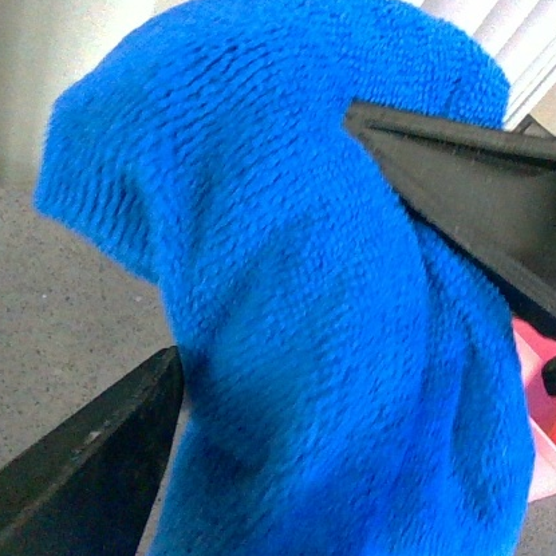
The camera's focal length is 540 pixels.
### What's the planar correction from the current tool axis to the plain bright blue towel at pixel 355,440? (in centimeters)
I'd say 0.8 centimeters to the left and 0.5 centimeters down.

